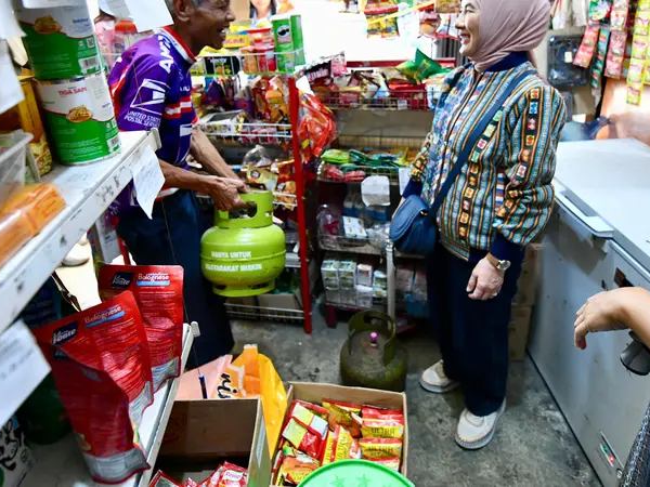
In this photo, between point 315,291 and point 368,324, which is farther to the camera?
point 315,291

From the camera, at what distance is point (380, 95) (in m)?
2.30

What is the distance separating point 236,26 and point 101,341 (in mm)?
2061

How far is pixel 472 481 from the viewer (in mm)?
1939

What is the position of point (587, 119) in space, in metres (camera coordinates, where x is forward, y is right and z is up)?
(2.60, 1.43, 0.67)

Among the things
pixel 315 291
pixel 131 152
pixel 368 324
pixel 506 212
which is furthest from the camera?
pixel 315 291

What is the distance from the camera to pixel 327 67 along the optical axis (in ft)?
7.72

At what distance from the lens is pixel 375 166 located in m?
2.39

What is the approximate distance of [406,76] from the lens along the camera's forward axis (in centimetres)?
233

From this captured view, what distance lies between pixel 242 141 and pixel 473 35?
1.38m

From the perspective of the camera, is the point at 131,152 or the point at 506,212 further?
the point at 506,212

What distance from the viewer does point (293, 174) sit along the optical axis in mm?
2524

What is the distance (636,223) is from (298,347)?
1.76m

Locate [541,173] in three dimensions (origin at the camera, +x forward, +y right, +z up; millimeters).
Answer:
(1475, 661, 214)

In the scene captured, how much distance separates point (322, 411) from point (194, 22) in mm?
1533

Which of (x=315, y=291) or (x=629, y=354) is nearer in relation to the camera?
(x=629, y=354)

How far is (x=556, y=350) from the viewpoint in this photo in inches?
83.9

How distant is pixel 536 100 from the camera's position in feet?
4.70

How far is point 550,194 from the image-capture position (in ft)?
4.99

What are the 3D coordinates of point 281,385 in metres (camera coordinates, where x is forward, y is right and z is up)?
(2.05, -0.18, -0.58)

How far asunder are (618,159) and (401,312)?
4.22 ft

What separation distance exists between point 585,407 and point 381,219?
125cm

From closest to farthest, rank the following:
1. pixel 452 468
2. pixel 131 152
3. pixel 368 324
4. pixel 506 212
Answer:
pixel 131 152
pixel 506 212
pixel 452 468
pixel 368 324
